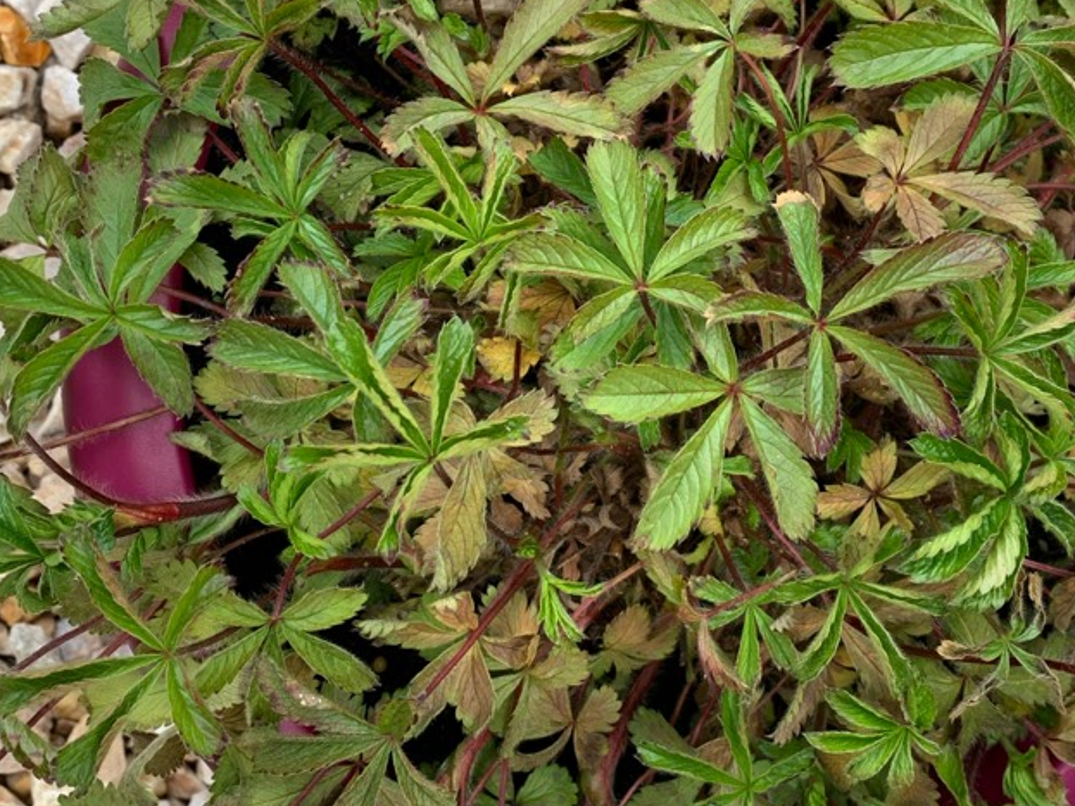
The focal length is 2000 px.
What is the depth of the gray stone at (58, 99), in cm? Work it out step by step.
Opposite edges: (56, 64), (65, 134)
Actual size ≈ 2.3 cm
Size in pixels = √((65 - 56)² + (134 - 64)²) = 71 px
Depth = focal length · actual size / size in pixels = 2000 · 2.3 / 71 = 64.8 cm
